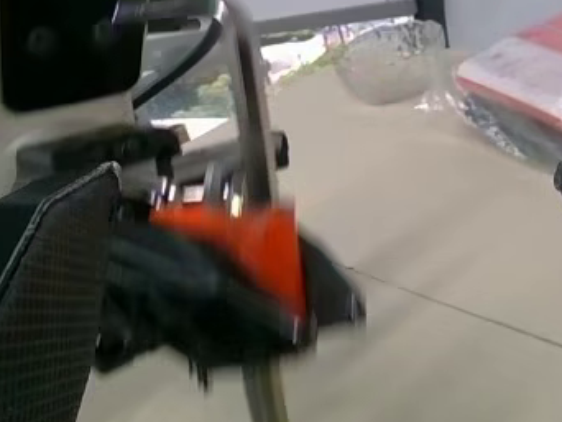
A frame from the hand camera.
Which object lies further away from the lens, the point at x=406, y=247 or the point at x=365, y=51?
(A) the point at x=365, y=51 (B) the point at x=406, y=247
(A) the point at x=365, y=51
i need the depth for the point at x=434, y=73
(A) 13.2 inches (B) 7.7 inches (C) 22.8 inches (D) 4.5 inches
(C) 22.8 inches
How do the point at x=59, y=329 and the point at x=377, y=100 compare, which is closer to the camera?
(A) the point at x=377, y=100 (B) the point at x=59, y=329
(B) the point at x=59, y=329
